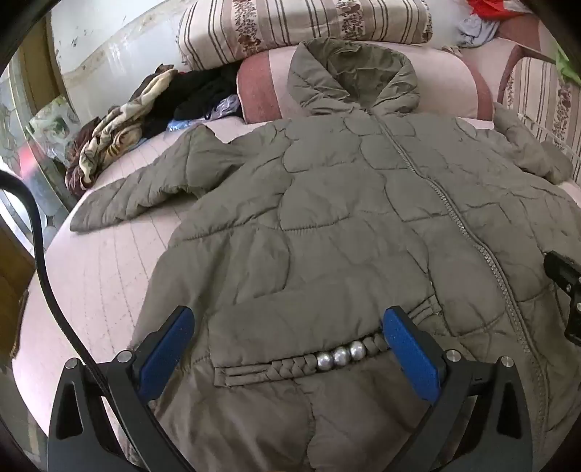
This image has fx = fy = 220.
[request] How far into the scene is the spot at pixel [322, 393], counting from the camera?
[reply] 9.5 cm.
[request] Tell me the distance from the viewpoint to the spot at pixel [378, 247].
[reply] 14.6 cm.
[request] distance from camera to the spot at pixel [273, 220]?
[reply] 18.0 cm.
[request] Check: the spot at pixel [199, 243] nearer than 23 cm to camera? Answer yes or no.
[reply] Yes.
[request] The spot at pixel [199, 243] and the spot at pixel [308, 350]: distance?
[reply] 11.3 cm.
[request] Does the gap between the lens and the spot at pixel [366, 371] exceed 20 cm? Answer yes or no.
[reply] No.
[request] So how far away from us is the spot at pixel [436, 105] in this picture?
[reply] 45.0 cm.
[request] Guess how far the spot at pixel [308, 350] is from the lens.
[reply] 10.9 cm.
